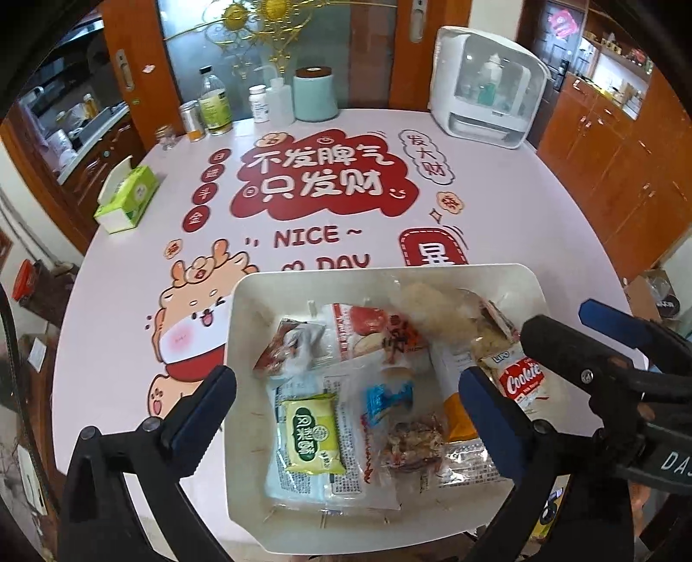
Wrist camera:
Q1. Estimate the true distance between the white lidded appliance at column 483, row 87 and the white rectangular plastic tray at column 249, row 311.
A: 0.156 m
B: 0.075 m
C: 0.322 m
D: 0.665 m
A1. D

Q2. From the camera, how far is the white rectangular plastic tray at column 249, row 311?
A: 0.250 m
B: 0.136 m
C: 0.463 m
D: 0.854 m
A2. A

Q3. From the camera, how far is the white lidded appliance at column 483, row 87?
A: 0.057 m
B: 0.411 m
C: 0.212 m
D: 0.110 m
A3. B

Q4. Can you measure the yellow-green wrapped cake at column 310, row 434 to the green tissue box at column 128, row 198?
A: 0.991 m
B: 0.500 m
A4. B

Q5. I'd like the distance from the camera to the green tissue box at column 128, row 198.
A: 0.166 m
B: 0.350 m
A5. B

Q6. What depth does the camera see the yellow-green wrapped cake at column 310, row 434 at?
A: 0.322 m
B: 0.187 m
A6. B

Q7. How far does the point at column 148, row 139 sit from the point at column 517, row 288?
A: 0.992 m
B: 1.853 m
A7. A

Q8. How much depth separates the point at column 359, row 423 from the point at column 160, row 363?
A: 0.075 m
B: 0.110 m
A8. A

